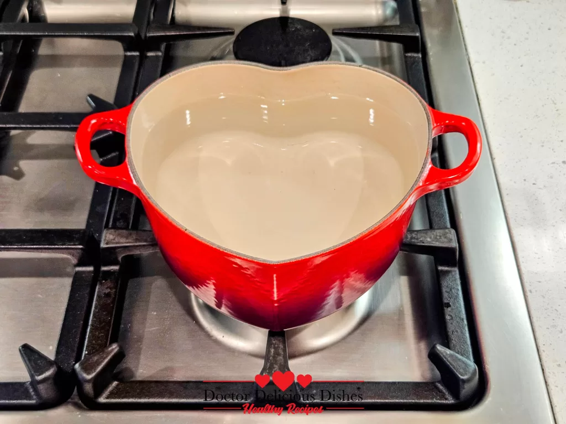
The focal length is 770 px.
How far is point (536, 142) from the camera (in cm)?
64.8
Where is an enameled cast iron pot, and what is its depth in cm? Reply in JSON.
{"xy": [279, 180], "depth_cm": 61.1}
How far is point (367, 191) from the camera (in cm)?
60.0
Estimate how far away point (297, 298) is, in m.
0.490
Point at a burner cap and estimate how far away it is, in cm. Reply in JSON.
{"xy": [282, 42], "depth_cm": 68.5}
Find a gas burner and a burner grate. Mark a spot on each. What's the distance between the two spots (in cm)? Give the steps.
Gas burner: pixel (295, 335), depth ≈ 55.0 cm
Burner grate: pixel (276, 347), depth ≈ 51.1 cm
Gap across the image ≈ 1.3 cm
Depth gap = 55.0 − 51.1 = 3.9 cm
Total distance = √(gap across the image² + depth gap²) = √(1.3² + 3.9²) = 4.1 cm
